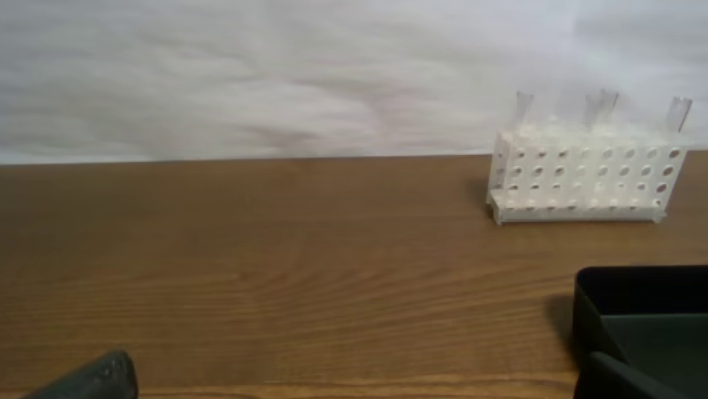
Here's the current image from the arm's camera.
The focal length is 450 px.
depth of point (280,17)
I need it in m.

0.553

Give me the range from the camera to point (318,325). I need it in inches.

13.7

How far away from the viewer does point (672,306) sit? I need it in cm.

34.5

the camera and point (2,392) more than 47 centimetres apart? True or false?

false

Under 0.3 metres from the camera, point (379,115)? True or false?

false

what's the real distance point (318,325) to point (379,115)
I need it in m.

0.348

